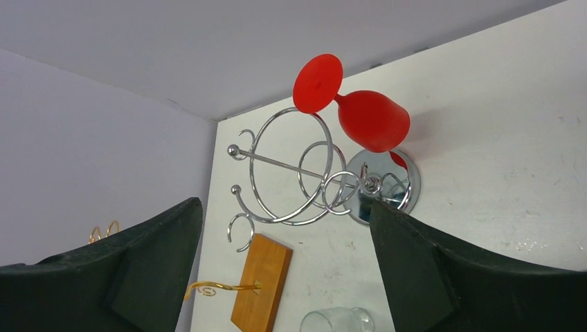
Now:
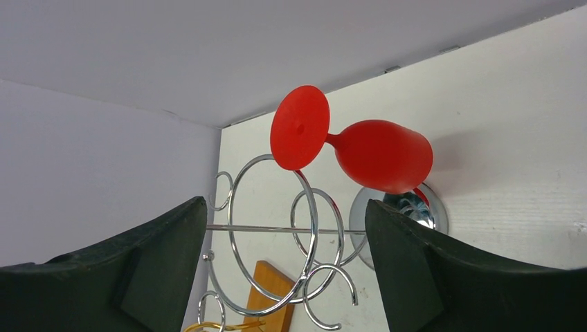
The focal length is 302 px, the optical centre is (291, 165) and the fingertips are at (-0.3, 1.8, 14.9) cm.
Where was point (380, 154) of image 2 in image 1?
[372, 115]
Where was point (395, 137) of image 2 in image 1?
[384, 105]
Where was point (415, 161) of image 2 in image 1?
[397, 125]
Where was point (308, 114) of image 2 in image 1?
[325, 74]
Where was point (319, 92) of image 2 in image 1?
[336, 58]
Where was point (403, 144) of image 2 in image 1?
[389, 111]
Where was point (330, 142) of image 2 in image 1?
[337, 100]
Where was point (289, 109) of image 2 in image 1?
[311, 70]
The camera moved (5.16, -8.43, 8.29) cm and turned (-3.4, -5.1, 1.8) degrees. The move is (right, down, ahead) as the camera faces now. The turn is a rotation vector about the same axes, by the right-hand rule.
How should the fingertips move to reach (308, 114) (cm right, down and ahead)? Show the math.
In image 1: (325, 74)
Lens distortion: small
With the camera's turn undone = (325, 74) rotated by (3.4, 5.1, -1.8) degrees = (350, 51)
Disparity in y = 51 − 114 = -63 px
Pixels from centre = 51 − 165 = -114 px
Depth = (focal length × move down − pixels from centre × move ahead) ÷ disparity = (302 × (-8.43) − (-114) × 8.29) ÷ (-63) = (-2545.86 − (-945.06)) ÷ (-63) = -1600.8 ÷ (-63) = 25.4 cm
Right of the camera = (x − centre x) × depth ÷ focal length = (308 − 291) × 25.4 ÷ 302 = 1.4 cm
Down from the camera = (y − centre y) × depth ÷ focal length = (114 − 165) × 25.4 ÷ 302 = -4.3 cm
From the fingertips = (right, down, depth) − fingertips = (1.4, -4.3, 25.4) − (-0.3, 1.8, 14.9) = (1.7, -6.1, 10.5) cm
Would the fingertips close on that exact spot? no
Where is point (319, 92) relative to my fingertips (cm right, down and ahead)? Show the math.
In image 1: (336, 58)
Lens distortion: small
With the camera's turn undone = (336, 58) rotated by (3.4, 5.1, -1.8) degrees = (361, 33)
Disparity in y = 33 − 92 = -59 px
Pixels from centre = 33 − 165 = -132 px
Depth = (focal length × move down − pixels from centre × move ahead) ÷ disparity = (302 × (-8.43) − (-132) × 8.29) ÷ (-59) = (-2545.86 − (-1094.28)) ÷ (-59) = -1451.58 ÷ (-59) = 24.6 cm
Right of the camera = (x − centre x) × depth ÷ focal length = (319 − 291) × 24.6 ÷ 302 = 2.3 cm
Down from the camera = (y − centre y) × depth ÷ focal length = (92 − 165) × 24.6 ÷ 302 = -5.9 cm
From the fingertips = (right, down, depth) − fingertips = (2.3, -5.9, 24.6) − (-0.3, 1.8, 14.9) = (2.6, -7.7, 9.7) cm
Would the fingertips close on that exact spot? no
